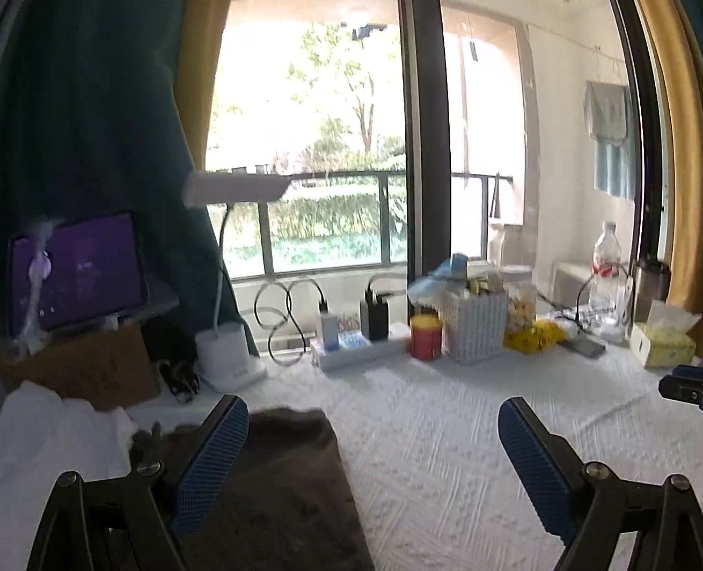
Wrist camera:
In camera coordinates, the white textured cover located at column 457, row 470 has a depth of 30.0cm.
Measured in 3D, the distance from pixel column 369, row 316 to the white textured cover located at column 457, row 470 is 30.9cm.
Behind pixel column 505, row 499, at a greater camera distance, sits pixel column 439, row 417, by 14.4cm.
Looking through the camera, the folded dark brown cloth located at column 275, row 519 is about 24.1cm away.
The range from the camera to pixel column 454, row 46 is 144.8cm.
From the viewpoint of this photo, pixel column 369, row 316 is 56.0cm away.
